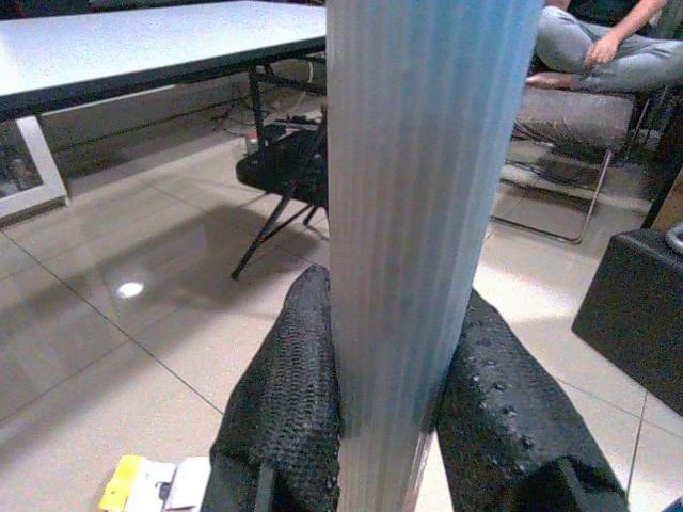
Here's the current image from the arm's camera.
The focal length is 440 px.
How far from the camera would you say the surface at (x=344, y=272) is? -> 6.3cm
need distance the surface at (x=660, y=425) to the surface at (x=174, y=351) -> 110.1cm
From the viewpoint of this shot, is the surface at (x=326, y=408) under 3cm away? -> no
